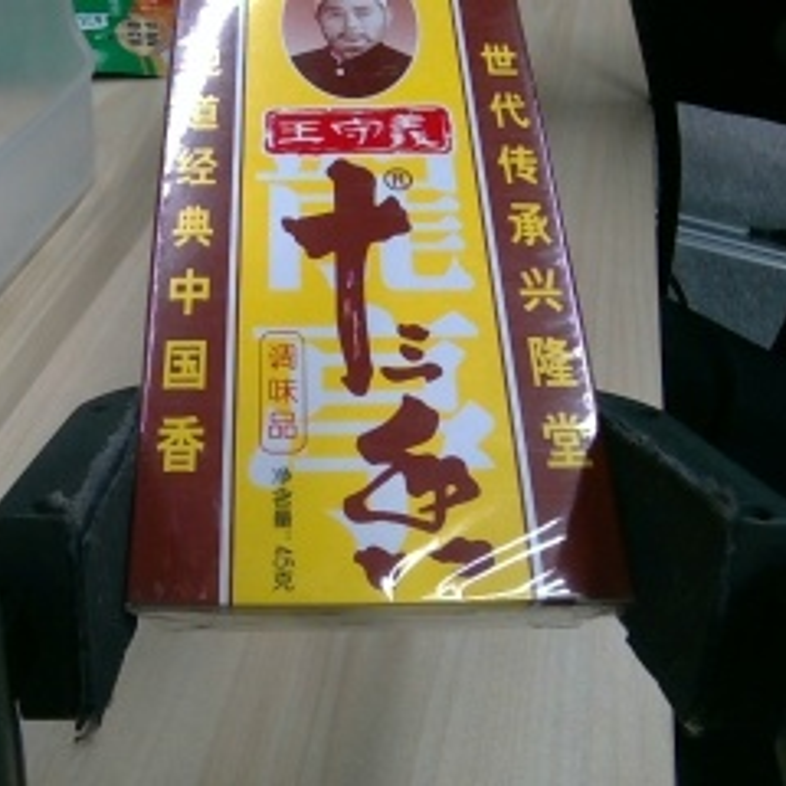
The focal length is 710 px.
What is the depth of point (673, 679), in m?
0.07
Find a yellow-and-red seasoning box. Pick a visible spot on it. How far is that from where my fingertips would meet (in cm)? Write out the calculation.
Where the fingertips would meet: at (362, 440), depth ≈ 11.4 cm
Yellow-and-red seasoning box: at (371, 460), depth ≈ 7.9 cm
Ahead = object depth − fingertip depth = 7.9 − 11.4 = -3.5 cm
Right of the fingertips ≈ -0.2 cm
Down from the fingertips ≈ 0.0 cm
Distance = √(ahead² + right² + down²) = √((-3.5)² + (-0.2)² + 0.0²) = 3.5 cm
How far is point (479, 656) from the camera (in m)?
0.18
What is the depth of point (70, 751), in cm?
16.0
